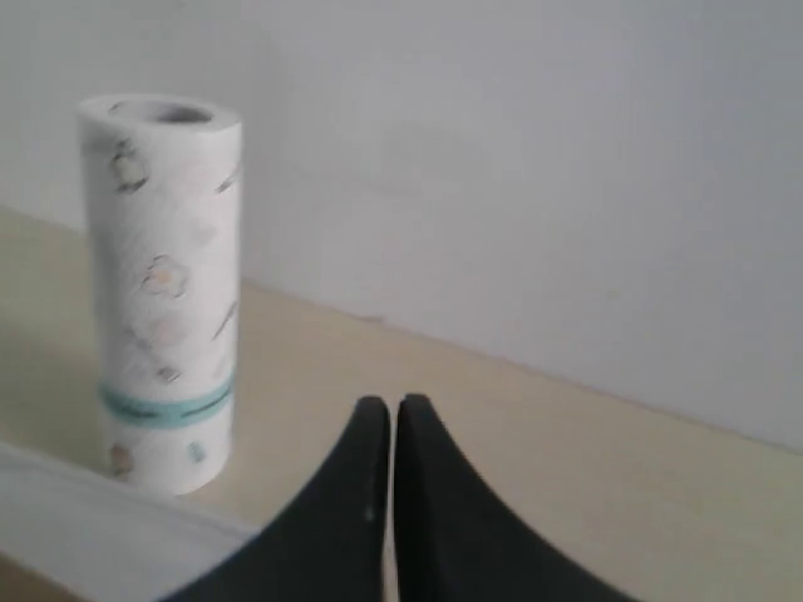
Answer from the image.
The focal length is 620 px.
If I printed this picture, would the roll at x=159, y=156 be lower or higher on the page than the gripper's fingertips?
The roll at x=159, y=156 is higher in the picture.
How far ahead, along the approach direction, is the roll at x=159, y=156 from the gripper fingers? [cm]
The gripper's remaining advance to be level with the roll at x=159, y=156 is 17.9cm.
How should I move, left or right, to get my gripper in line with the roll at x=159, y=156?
The side of the gripper that the roll at x=159, y=156 is on is the left.
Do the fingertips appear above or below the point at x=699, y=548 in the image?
In the image, the fingertips are above the point at x=699, y=548.
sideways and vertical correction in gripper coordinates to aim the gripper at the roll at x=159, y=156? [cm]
The sideways and vertical offset from the gripper's axis to the roll at x=159, y=156 is 10.4cm to the left and 2.5cm up.
